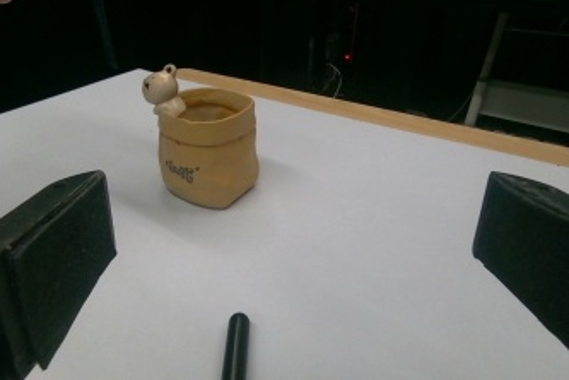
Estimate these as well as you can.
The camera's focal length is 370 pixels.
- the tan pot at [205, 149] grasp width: 3.0 inches
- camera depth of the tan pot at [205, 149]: 10.6 inches
